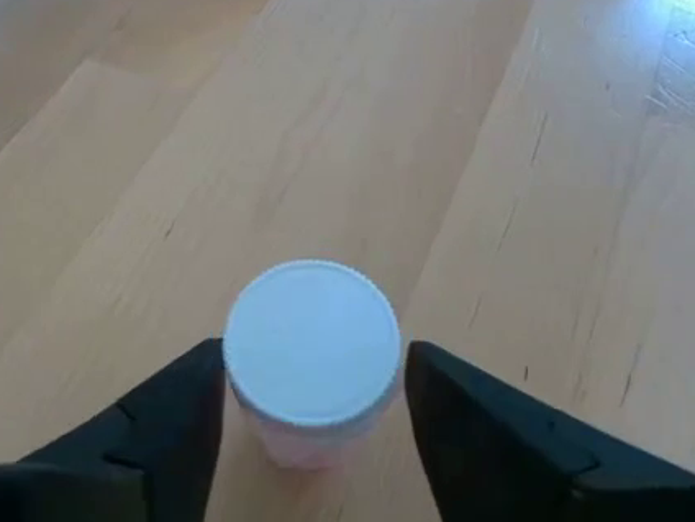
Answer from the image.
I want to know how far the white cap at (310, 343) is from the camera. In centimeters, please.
7.9
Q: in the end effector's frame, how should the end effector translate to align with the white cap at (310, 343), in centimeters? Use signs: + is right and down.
(-0.4, -1.9)
